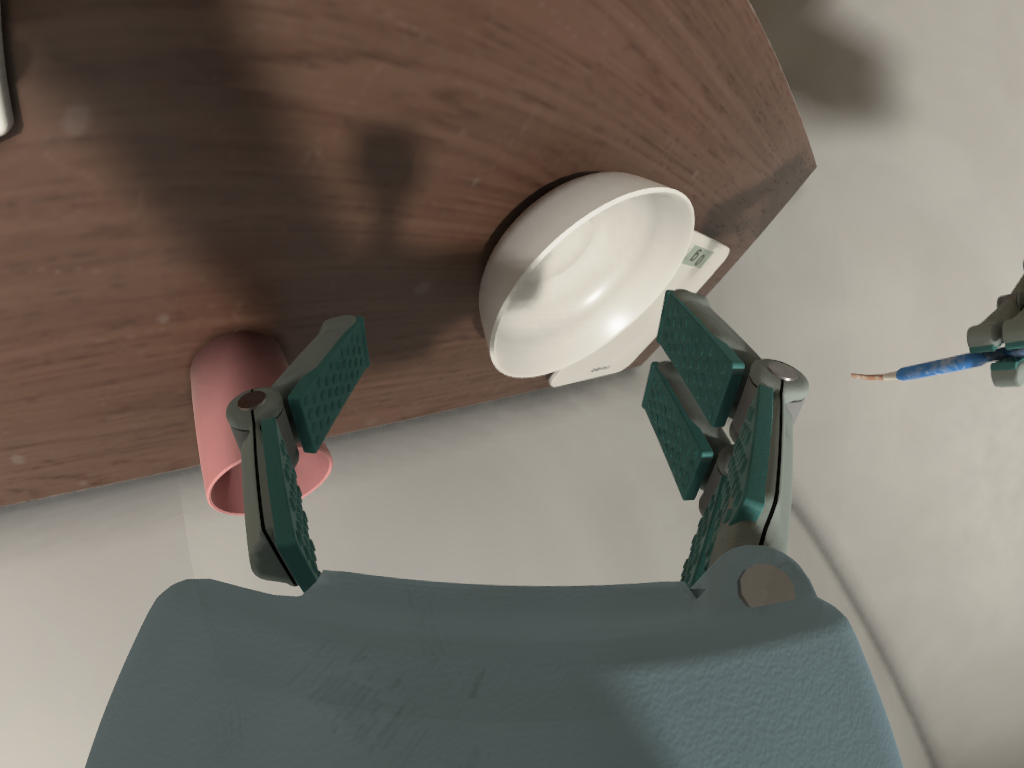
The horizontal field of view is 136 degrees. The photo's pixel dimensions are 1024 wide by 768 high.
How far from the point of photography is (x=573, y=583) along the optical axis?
36.1cm

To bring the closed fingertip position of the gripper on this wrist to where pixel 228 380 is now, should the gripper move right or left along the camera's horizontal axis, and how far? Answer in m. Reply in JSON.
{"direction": "left", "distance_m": 0.129}

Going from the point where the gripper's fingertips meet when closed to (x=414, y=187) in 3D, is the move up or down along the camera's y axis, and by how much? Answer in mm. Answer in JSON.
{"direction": "up", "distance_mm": 85}

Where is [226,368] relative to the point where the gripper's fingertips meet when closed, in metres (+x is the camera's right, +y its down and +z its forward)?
(-0.133, 0.001, 0.041)

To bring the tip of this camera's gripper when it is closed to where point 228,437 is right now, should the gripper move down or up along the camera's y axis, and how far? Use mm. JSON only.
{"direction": "down", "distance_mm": 30}

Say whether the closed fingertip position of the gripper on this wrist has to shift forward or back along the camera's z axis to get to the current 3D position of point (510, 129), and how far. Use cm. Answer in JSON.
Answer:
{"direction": "forward", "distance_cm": 5.6}

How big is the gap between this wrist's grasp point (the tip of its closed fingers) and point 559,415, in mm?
388

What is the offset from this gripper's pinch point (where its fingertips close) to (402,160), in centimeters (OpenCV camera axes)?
(-4.8, -9.2, 3.9)

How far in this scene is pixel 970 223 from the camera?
1.252ft

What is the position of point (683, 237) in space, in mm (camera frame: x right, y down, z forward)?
(116, -99, 265)

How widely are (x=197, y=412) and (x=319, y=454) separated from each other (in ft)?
0.219

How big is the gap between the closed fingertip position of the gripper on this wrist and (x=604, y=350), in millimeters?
348

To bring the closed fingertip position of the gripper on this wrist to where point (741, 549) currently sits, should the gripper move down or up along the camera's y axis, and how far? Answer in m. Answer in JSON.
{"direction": "down", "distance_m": 0.028}

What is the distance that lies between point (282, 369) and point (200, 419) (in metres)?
0.049

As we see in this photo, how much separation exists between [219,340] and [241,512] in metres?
0.087

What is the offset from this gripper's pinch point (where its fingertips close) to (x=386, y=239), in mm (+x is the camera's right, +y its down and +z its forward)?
(-63, -65, 73)

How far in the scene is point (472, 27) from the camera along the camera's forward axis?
13.0cm

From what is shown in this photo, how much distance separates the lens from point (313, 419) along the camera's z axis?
101 mm

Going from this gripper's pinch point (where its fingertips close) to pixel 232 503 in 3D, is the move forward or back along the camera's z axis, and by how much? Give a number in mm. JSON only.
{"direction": "forward", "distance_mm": 49}

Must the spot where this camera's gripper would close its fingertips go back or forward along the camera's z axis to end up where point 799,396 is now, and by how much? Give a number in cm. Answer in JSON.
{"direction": "back", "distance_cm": 5.2}
